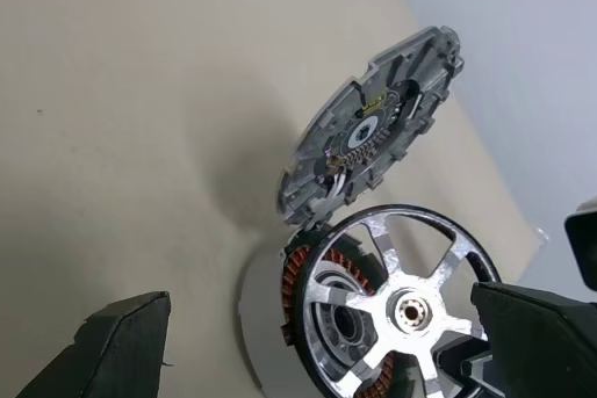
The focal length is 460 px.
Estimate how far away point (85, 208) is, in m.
0.15
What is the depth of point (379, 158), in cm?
18.4
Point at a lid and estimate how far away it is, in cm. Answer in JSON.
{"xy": [360, 132], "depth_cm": 16.5}
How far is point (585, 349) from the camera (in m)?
0.07
